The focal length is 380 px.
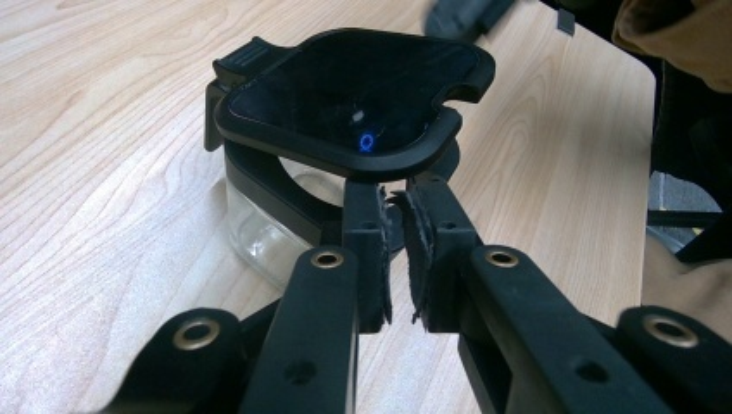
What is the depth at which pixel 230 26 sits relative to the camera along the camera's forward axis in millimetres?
272

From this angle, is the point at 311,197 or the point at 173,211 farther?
the point at 173,211

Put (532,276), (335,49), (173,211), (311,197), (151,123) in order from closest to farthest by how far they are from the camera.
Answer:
(532,276) → (311,197) → (335,49) → (173,211) → (151,123)

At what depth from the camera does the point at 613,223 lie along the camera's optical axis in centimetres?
28.0

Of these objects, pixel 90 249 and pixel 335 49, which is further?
pixel 90 249

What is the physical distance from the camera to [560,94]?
13.68 inches

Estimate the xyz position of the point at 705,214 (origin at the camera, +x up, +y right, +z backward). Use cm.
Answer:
(-2.2, 102.8, -112.7)

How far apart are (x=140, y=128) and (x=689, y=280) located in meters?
0.399

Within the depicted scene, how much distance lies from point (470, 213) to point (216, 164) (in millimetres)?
159

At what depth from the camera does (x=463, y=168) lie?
26.5 cm

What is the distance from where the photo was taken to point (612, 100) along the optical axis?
368mm

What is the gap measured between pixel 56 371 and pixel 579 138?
374mm

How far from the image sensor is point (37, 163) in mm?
185

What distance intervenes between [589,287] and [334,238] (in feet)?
0.724

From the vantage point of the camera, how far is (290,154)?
4.01 inches

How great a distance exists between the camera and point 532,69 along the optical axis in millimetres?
356

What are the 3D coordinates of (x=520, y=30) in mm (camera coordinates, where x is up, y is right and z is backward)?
(184, 160, -387)

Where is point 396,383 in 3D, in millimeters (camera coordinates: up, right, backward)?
(-85, 14, -180)

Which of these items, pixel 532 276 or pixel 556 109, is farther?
pixel 556 109

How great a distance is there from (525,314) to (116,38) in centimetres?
28.6

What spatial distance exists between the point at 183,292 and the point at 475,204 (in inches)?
7.13

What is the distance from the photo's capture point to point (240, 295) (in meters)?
0.181

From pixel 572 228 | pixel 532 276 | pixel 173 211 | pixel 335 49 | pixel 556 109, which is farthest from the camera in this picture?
pixel 556 109
